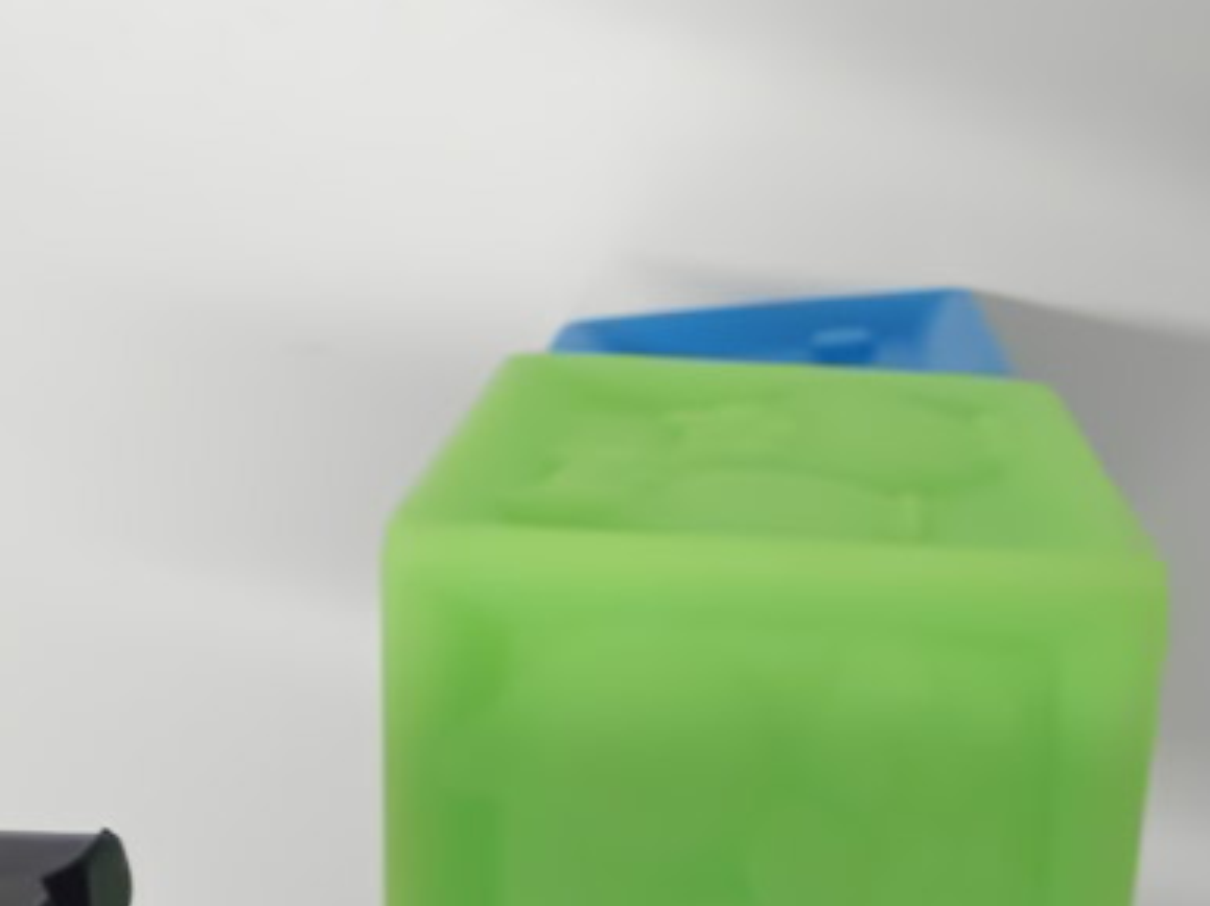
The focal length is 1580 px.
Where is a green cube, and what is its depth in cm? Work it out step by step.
Position in the image: (775, 656)
Edge pixels: (387, 775), (1142, 795)
Size in the image = sqrt((1142 - 387)**2 + (795 - 775)**2) = 755 px
Real size ~ 5.2 cm
Distance from the camera = focal length * real size / size in the image = 1580 * 5.2 / 755 = 10.9 cm
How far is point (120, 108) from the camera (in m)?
0.20
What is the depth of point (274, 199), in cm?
20.4
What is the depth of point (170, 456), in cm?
21.4
